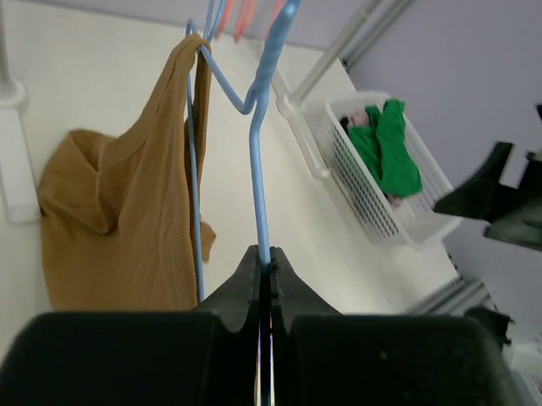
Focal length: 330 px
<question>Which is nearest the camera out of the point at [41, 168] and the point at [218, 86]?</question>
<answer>The point at [41, 168].</answer>
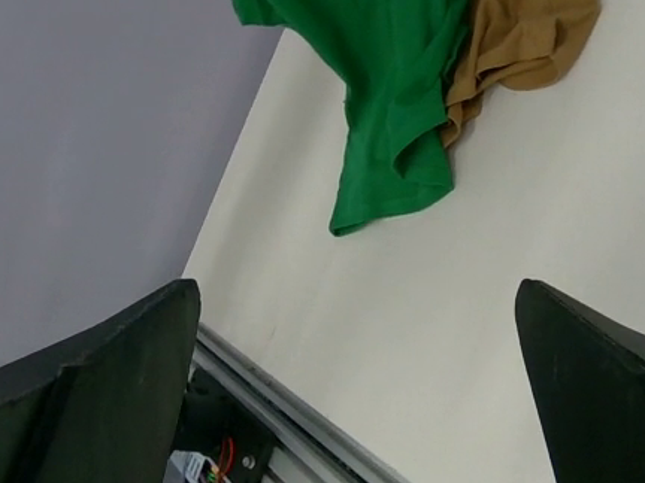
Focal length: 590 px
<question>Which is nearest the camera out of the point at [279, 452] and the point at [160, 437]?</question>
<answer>The point at [160, 437].</answer>
